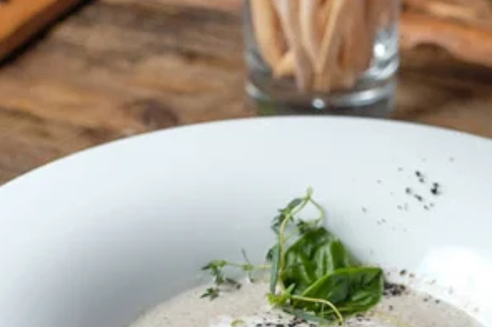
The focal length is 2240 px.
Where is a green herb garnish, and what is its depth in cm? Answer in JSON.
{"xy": [309, 274], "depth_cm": 86.5}
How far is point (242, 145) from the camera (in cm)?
92.0
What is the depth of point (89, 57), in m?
1.093
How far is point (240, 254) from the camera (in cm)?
88.9
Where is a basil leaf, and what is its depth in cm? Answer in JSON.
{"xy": [349, 289], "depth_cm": 85.7}
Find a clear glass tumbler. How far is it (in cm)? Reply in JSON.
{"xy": [322, 29], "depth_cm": 99.1}
